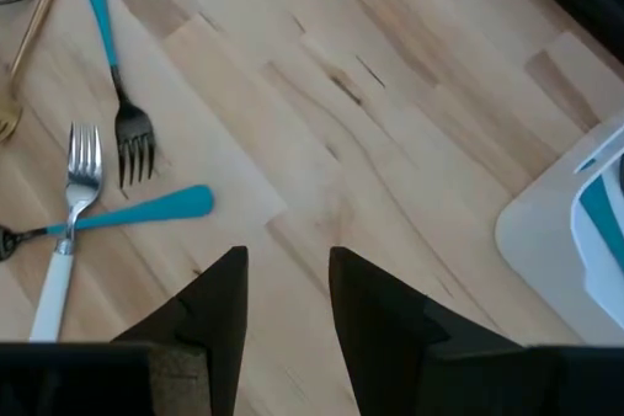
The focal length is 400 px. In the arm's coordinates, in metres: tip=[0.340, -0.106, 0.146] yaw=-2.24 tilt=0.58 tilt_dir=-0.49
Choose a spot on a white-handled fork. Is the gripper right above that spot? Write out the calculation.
White-handled fork: pixel (64, 250)
Where the gripper would land: (296, 274)
Offset right in the picture ≈ -0.150 m
Offset up in the picture ≈ 0.014 m
Picture right, in the arm's axes = (cos(yaw), sin(yaw)) = (cos(-2.24), sin(-2.24)) = (-0.620, -0.784)
Picture up, in the arm's axes = (-sin(yaw), cos(yaw)) = (0.784, -0.620)
Move = offset right × picture right + offset up × picture up = -0.150 × (-0.620, -0.784) + 0.014 × (0.784, -0.620) = (0.104, 0.109) m
New position = tip + move = (0.340, -0.106) + (0.104, 0.109) = (0.444, 0.003) m
Distance to move = √(0.104² + 0.109²) = 0.151 m
Lined up (within 0.02 m)? 0.151 ≥ 0.02, so no
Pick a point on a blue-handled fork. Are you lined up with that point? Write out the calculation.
Blue-handled fork: pixel (136, 209)
Where the gripper would land: (296, 274)
Offset right in the picture ≈ -0.106 m
Offset up in the picture ≈ 0.042 m
Picture right, in the arm's axes = (cos(yaw), sin(yaw)) = (cos(-2.24), sin(-2.24)) = (-0.620, -0.784)
Picture up, in the arm's axes = (-sin(yaw), cos(yaw)) = (0.784, -0.620)
Move = offset right × picture right + offset up × picture up = -0.106 × (-0.620, -0.784) + 0.042 × (0.784, -0.620) = (0.099, 0.057) m
New position = tip + move = (0.340, -0.106) + (0.099, 0.057) = (0.439, -0.049) m
Distance to move = √(0.099² + 0.057²) = 0.114 m
Lined up (within 0.02 m)? 0.114 ≥ 0.02, so no
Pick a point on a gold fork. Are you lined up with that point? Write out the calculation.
Gold fork: pixel (9, 94)
Where the gripper would land: (296, 274)
Offset right in the picture ≈ -0.206 m
Offset up in the picture ≈ 0.127 m
Picture right, in the arm's axes = (cos(yaw), sin(yaw)) = (cos(-2.24), sin(-2.24)) = (-0.620, -0.784)
Picture up, in the arm's axes = (-sin(yaw), cos(yaw)) = (0.784, -0.620)
Move = offset right × picture right + offset up × picture up = -0.206 × (-0.620, -0.784) + 0.127 × (0.784, -0.620) = (0.227, 0.083) m
New position = tip + move = (0.340, -0.106) + (0.227, 0.083) = (0.567, -0.023) m
Distance to move = √(0.227² + 0.083²) = 0.242 m
Lined up (within 0.02 m)? 0.242 ≥ 0.02, so no
